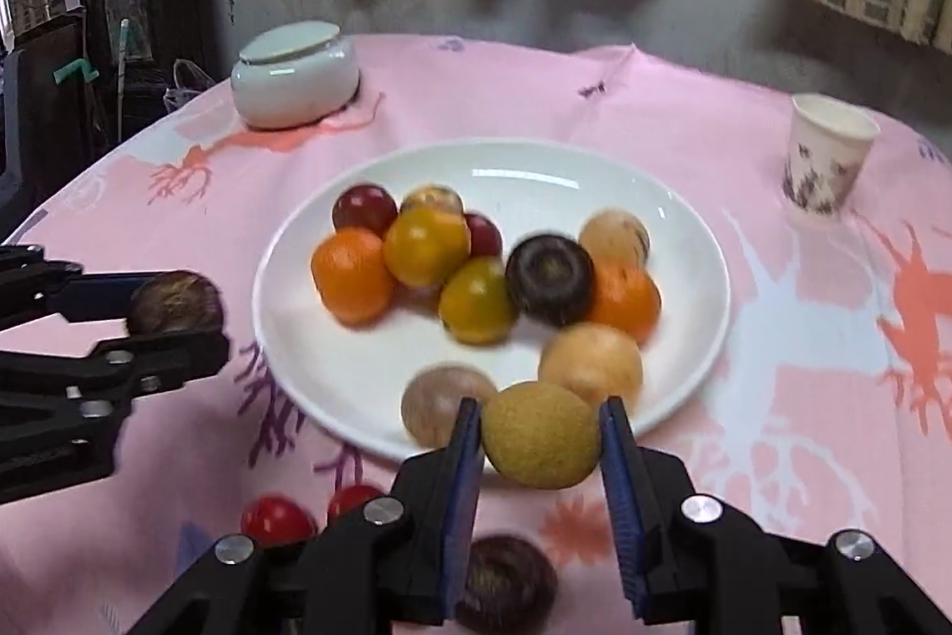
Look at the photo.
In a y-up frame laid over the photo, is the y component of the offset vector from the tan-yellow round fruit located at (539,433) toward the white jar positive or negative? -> positive
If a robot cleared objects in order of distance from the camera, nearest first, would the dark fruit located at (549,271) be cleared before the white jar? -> yes
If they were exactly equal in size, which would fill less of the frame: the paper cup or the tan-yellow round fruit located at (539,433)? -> the paper cup
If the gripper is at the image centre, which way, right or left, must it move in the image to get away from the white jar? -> right
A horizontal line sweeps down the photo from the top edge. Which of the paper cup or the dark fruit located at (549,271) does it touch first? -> the paper cup
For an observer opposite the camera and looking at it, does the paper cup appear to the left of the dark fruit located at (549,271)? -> yes
